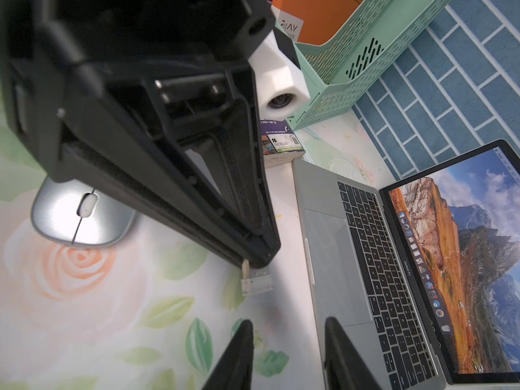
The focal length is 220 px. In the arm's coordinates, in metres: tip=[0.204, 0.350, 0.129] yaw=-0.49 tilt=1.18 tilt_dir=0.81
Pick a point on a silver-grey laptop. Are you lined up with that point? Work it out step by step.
Silver-grey laptop: at (407, 270)
Where the gripper would land if lowered straight down: (202, 347)
Gap right in the image ≈ 0.332 m
Gap up in the image ≈ 0.125 m
Image right, in the arm's axes = (cos(yaw), sin(yaw)) = (cos(-0.49), sin(-0.49)) = (0.882, -0.471)
Image up, in the arm's axes = (-sin(yaw), cos(yaw)) = (0.471, 0.882)
Move = gap right * image right + gap up * image up = 0.332 * (0.882, -0.471) + 0.125 * (0.471, 0.882) = (0.352, -0.046) m
Goal = tip + move = (0.204, 0.350) + (0.352, -0.046) = (0.556, 0.304) m
Length of the move = sqrt(0.352^2 + (-0.046)^2) = 0.355 m
Lined up (within 0.02 m)? 0.355 >= 0.02, so no
